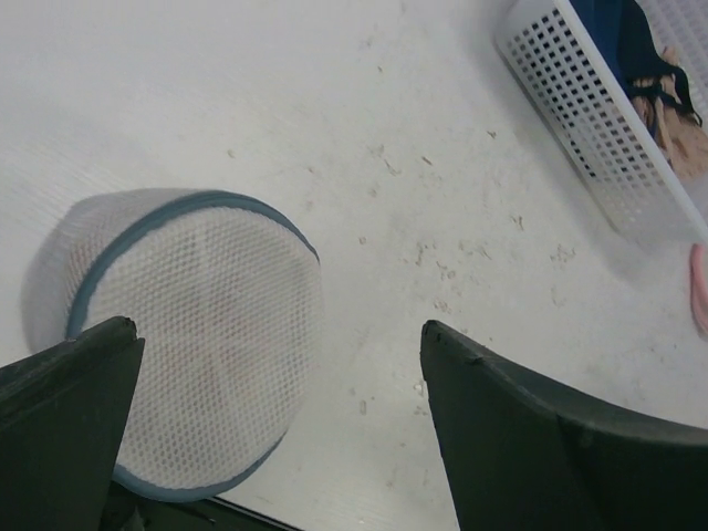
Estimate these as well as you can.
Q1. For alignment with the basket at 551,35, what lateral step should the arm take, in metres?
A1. Looks like 0.240 m right.

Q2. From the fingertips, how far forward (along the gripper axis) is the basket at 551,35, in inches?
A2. Close to 14.5 in.

